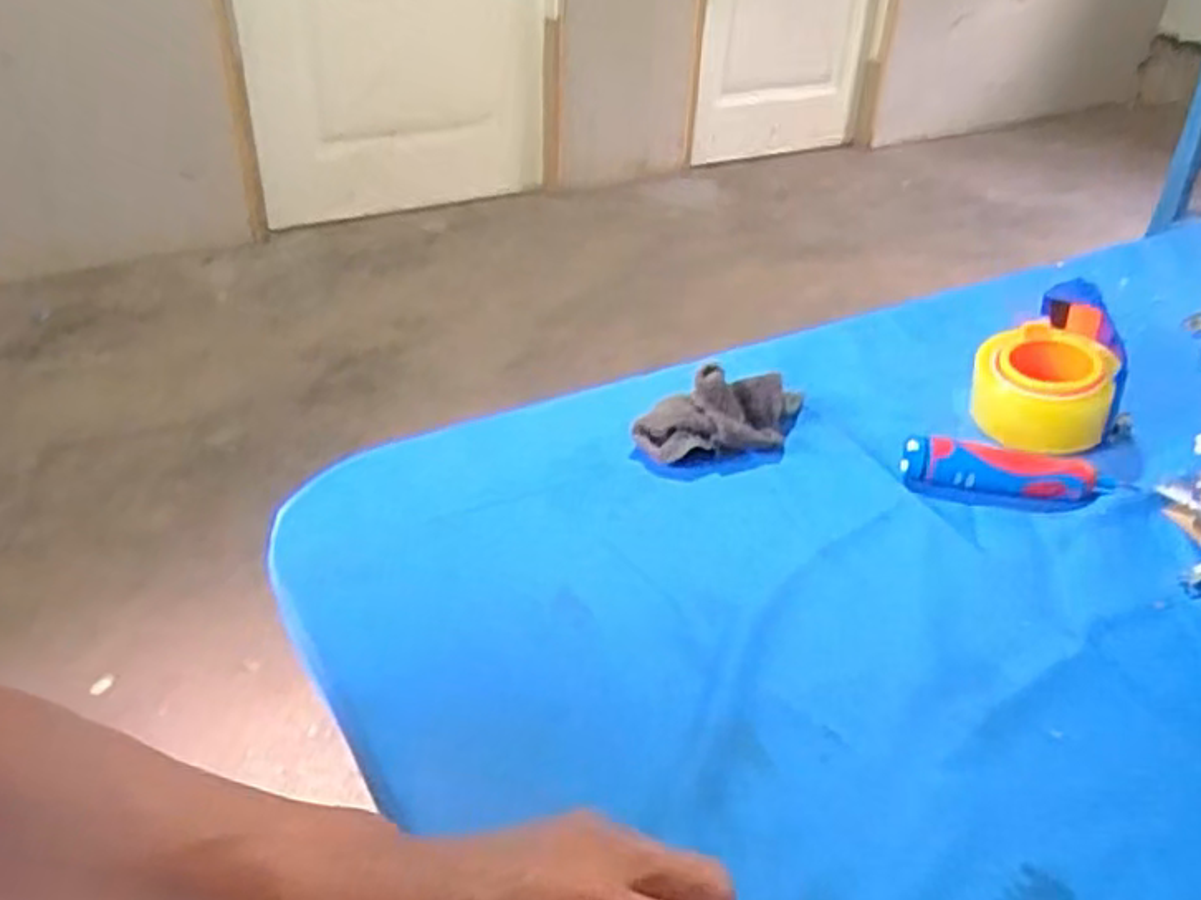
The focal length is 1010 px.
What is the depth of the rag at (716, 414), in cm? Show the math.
Edge pixels: (631, 425), (802, 400)
Physical size ≈ 12.1 cm
Size in pixels = √((802 − 631)² + (425 − 400)²) = 173 px
Distance = focal length × physical size / size in pixels = 1010 × 12.1 / 173 = 70.6 cm
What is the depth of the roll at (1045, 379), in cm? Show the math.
Edge pixels: (970, 388), (1116, 388)
Physical size ≈ 11.2 cm
Size in pixels = 1116 − 970 = 146 px
Distance = focal length × physical size / size in pixels = 1010 × 11.2 / 146 = 77.5 cm
